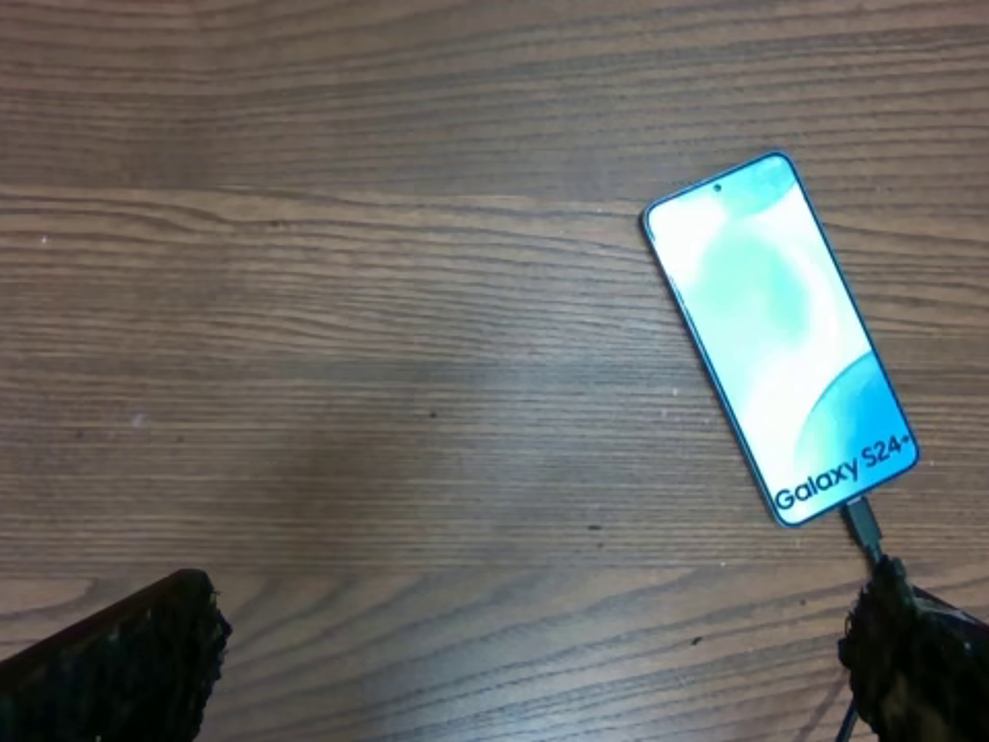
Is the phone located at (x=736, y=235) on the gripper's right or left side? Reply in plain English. To center on the phone located at (x=736, y=235), the arm must translate right.
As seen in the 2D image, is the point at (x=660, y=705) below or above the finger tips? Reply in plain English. In the 2D image, the point at (x=660, y=705) is below the finger tips.
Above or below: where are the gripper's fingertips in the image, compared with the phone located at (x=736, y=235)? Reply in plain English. In the image, the gripper's fingertips are below the phone located at (x=736, y=235).
